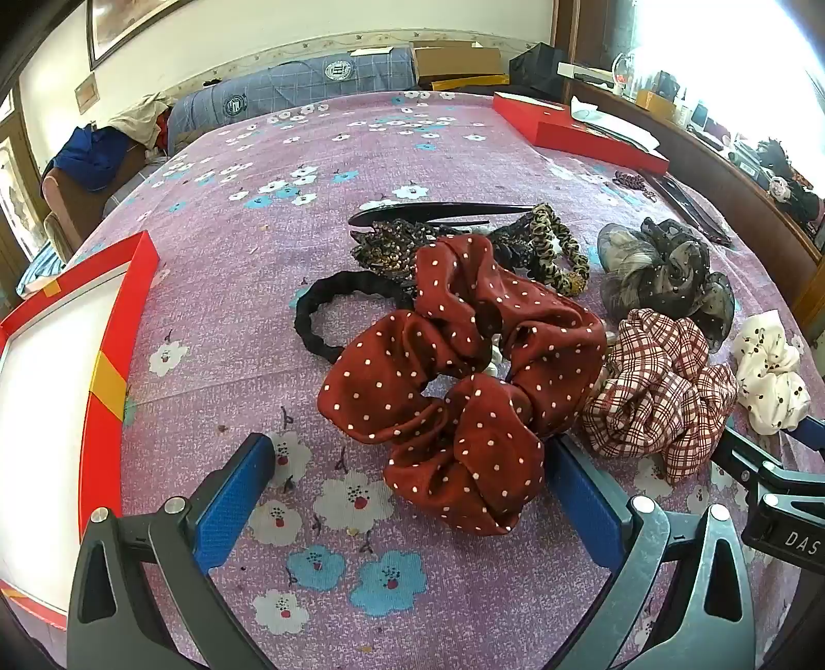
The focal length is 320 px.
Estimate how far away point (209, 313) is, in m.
0.152
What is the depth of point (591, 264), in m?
0.177
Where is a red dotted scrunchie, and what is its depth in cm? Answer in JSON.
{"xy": [468, 454], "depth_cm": 8.3}
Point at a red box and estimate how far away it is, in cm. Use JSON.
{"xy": [548, 127], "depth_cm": 29.5}
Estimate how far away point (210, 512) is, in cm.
6.3
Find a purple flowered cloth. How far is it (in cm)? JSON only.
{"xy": [336, 575], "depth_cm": 8.4}
